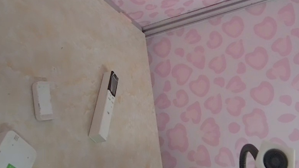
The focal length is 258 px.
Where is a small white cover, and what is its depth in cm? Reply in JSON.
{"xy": [43, 100], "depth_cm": 39.9}
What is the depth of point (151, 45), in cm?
97.9
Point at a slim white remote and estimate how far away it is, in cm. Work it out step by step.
Position in the image: (104, 107)
Edge pixels: (96, 141), (112, 71)
Span in the image = sqrt((112 - 96)^2 + (141 - 71)^2) = 72 px
Real span: about 15.2 cm
Distance = focal length * real span / span in the image = 258 * 15.2 / 72 = 54.5 cm
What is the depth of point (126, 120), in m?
0.655
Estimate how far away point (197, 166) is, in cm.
86.8
